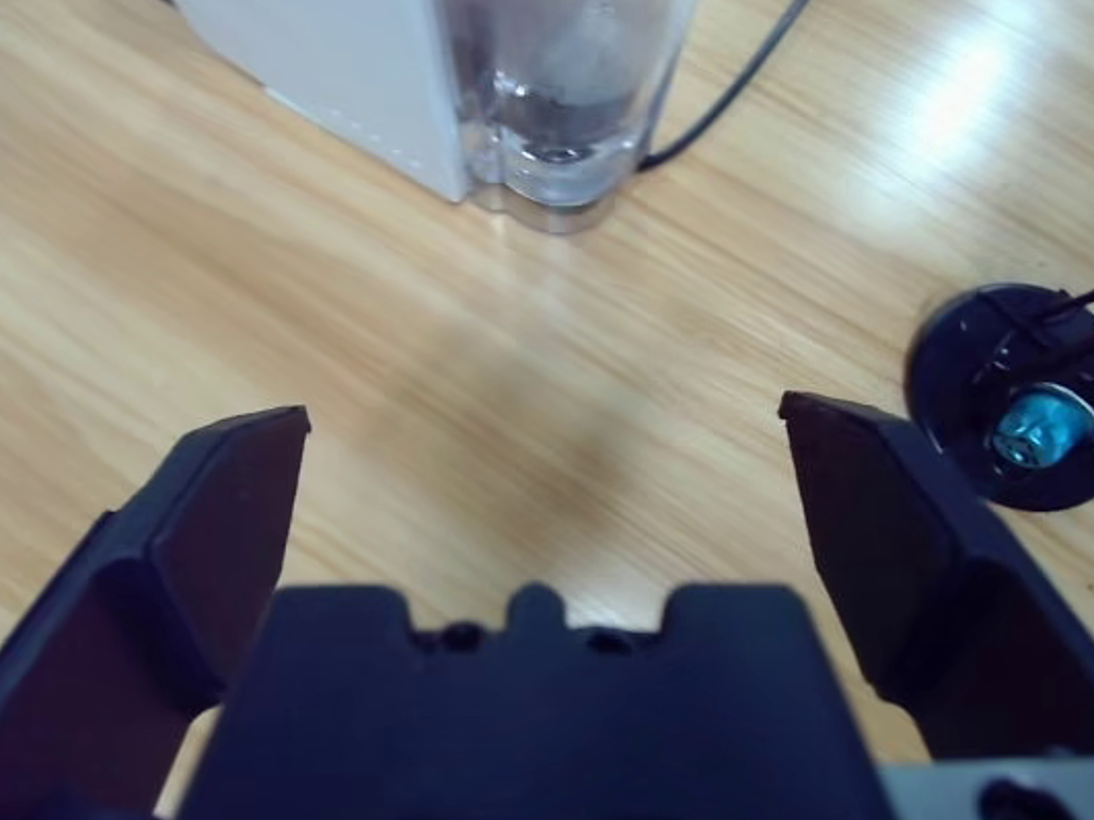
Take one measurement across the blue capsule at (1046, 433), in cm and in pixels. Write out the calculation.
True size ≈ 3.1 cm
Edges: (1021, 397), (1064, 459)
Size in the image = √((1064 - 1021)² + (459 - 397)²) = 75 px
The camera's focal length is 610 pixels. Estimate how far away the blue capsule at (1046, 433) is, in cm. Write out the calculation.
Depth = focal length × true size / size in the image = 610 × 3.1 / 75 = 25.2 cm
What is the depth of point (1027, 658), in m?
0.066
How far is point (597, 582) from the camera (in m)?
0.276
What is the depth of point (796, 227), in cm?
31.0
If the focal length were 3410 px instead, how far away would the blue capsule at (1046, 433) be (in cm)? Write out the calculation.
Depth = focal length × true size / size in the image = 3410 × 3.1 / 75 = 140.9 cm
